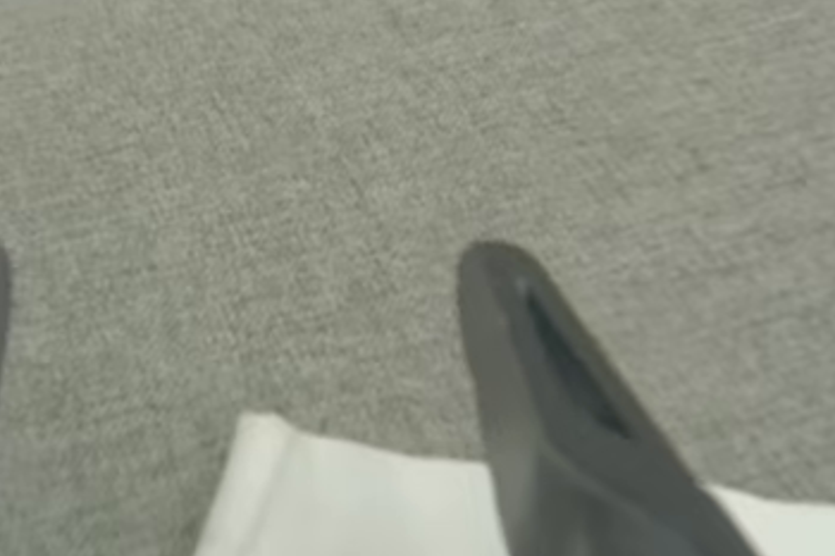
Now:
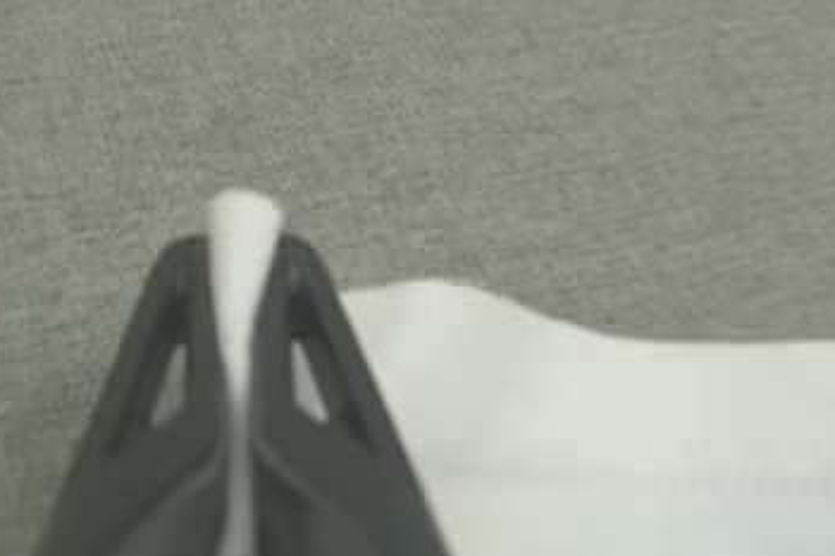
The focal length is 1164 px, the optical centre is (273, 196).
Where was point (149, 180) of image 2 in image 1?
[283, 374]
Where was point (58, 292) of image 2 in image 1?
[192, 522]
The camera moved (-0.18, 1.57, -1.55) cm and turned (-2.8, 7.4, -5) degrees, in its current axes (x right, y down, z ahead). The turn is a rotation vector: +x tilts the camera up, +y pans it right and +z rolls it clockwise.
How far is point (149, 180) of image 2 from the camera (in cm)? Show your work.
In image 1: (283, 374)
Lens distortion: small
Without the rotation = (283, 374) rotated by (2.8, -7.4, 5) degrees = (119, 311)
Parallax in y = 311 − 180 = 131 px
Pixels from centre = 311 − 196 = 115 px
Depth = (focal length × move down − pixels from centre × move ahead) / parallax = (1164 × 1.57 − 115 × (-1.55)) / 131 = (1827.48 − (-178.25)) / 131 = 2005.73 / 131 = 15.3 cm
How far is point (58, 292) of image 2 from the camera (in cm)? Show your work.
In image 1: (192, 522)
Lens distortion: small
Without the rotation = (192, 522) rotated by (2.8, -7.4, 5) degrees = (15, 452)
Parallax in y = 452 − 292 = 160 px
Pixels from centre = 452 − 196 = 256 px
Depth = (focal length × move down − pixels from centre × move ahead) / parallax = (1164 × 1.57 − 256 × (-1.55)) / 160 = (1827.48 − (-396.8)) / 160 = 2224.28 / 160 = 13.9 cm
